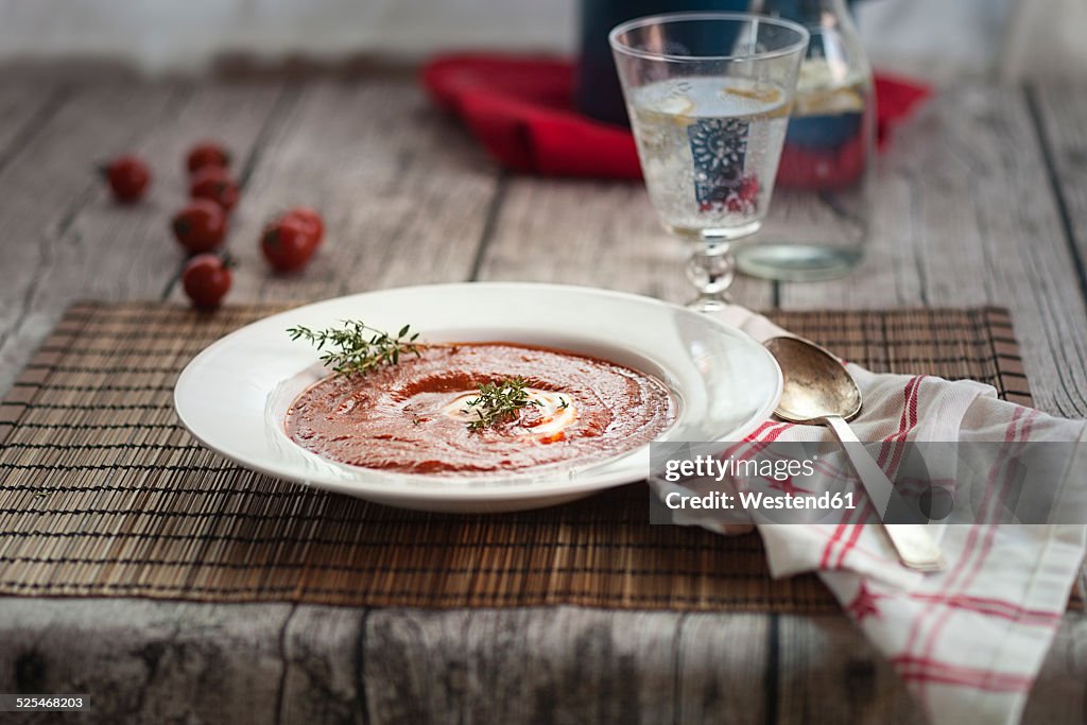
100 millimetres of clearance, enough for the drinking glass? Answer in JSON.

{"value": true}

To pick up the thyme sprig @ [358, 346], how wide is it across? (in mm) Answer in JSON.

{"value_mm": 23}

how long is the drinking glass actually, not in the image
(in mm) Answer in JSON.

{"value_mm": 138}

